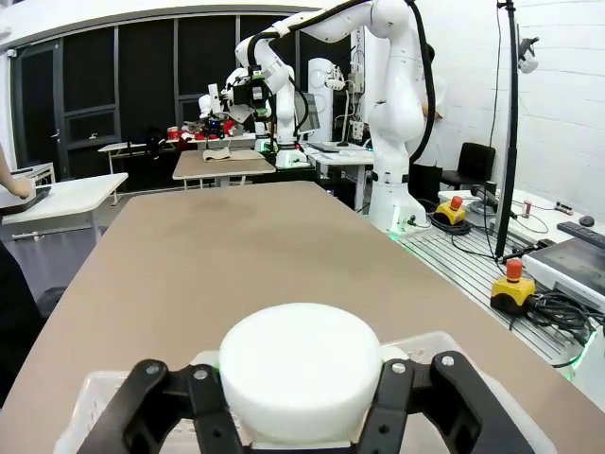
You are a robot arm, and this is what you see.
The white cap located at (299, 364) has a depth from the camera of 0.09m.
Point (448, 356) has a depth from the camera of 0.10m.
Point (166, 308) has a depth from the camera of 0.42m.
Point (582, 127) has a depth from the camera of 1.80m.
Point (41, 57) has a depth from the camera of 3.25m.
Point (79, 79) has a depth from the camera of 3.64m.
